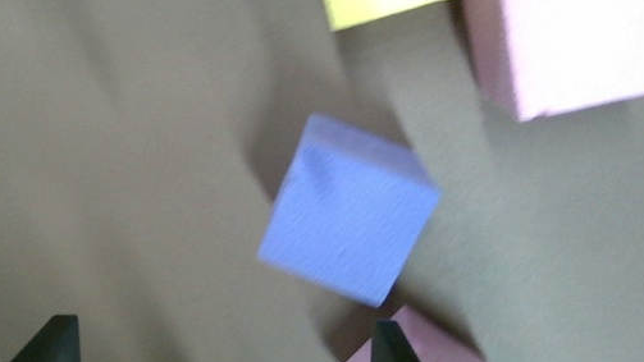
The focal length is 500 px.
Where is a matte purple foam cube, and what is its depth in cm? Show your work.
Location: (357, 197)
Endpoints: (283, 184), (416, 238)
Span in the image = sqrt((416 - 283)**2 + (238 - 184)**2) = 144 px
Physical span ~ 6.0 cm
Distance from the camera = focal length * physical span / span in the image = 500 * 6.0 / 144 = 20.8 cm
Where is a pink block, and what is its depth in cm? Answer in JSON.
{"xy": [567, 36], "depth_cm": 17.7}
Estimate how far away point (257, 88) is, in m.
0.26
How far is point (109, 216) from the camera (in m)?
0.29
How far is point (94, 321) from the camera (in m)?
0.32
